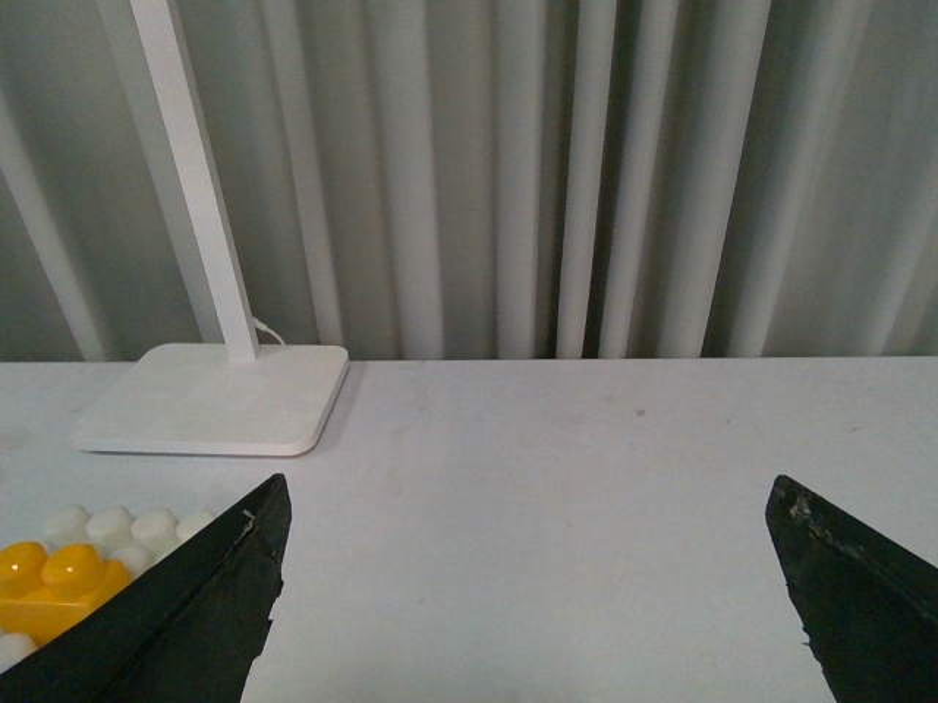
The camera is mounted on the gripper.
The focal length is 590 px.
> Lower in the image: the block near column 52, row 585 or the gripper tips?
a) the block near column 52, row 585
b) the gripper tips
a
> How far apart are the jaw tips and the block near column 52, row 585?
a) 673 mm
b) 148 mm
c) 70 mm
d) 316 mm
d
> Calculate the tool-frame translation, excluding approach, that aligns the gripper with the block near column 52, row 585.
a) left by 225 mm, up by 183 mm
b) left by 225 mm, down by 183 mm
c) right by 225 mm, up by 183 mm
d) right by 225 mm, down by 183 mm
b
